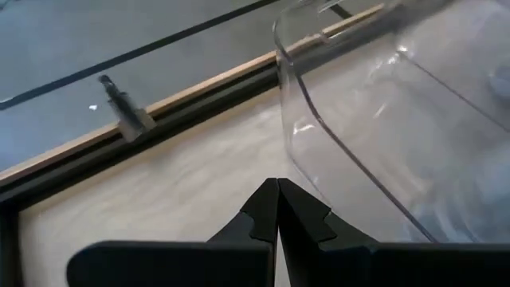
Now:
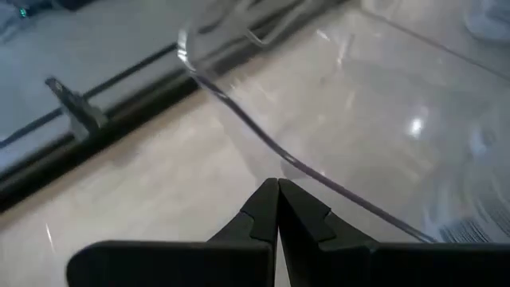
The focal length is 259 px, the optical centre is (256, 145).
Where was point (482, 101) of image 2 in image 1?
[495, 157]
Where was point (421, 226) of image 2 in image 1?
hidden
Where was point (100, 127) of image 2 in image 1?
[146, 129]
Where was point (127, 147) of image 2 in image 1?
[166, 150]
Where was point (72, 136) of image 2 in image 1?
[117, 134]
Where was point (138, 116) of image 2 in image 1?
[179, 123]
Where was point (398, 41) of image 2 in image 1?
[426, 86]
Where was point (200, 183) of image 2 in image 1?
[234, 196]
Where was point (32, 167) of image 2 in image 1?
[78, 158]
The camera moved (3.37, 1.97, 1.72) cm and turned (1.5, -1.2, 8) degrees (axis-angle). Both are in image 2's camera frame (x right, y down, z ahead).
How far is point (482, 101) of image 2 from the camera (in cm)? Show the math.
Match in image 1: (495, 157)
Lens distortion: small
With the camera's turn undone = (495, 157) rotated by (-1.5, 1.2, -8) degrees = (505, 130)
Shift in y = 130 - 101 = 29 px
Pixels from centre = 130 - 145 = -15 px
Depth = (focal length × move down - pixels from centre × move ahead) / shift = (259 × 1.97 - (-15) × 1.72) / 29 = (510.23 - (-25.8)) / 29 = 536.03 / 29 = 18.5 cm
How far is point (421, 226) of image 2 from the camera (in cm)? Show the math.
Match in image 1: hidden, so can't triangulate
Depth ≈ 15.3 cm
